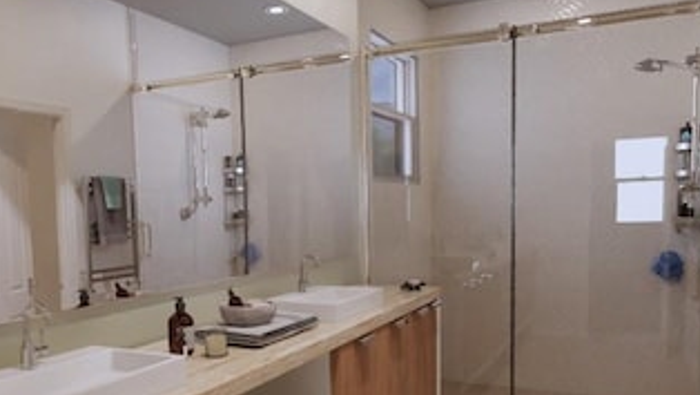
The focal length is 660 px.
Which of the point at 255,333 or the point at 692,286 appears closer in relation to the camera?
the point at 255,333

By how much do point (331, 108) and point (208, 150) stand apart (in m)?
1.02

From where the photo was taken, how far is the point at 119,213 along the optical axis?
2.08 metres

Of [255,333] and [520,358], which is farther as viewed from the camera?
[520,358]

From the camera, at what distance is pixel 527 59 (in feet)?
12.9

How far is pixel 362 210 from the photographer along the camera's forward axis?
3.70 m

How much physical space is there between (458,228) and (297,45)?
157 cm

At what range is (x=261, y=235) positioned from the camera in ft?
9.59

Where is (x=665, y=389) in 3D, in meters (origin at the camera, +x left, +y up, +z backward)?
(-1.85, -1.14, -3.92)

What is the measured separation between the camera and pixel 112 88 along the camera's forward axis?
2.06 metres

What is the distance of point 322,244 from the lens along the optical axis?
336 cm

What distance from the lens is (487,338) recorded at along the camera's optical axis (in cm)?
399

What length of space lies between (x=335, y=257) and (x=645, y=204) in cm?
180

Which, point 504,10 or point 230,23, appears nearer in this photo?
point 230,23

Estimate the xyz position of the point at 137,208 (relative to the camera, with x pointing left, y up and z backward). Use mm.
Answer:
(716, -40, -2158)

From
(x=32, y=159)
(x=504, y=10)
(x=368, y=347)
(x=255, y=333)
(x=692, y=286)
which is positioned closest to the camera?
(x=32, y=159)

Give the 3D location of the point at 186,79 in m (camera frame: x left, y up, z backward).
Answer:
(0.61, 0.43, -2.42)

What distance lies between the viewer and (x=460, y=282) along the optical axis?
4.00m

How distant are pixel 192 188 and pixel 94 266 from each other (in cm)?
60

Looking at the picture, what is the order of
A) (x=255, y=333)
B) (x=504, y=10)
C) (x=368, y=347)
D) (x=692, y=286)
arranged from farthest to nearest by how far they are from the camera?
(x=504, y=10) > (x=692, y=286) > (x=368, y=347) > (x=255, y=333)

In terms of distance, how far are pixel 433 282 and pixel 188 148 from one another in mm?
2045

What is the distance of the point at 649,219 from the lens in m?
3.83

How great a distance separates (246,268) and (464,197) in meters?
1.78
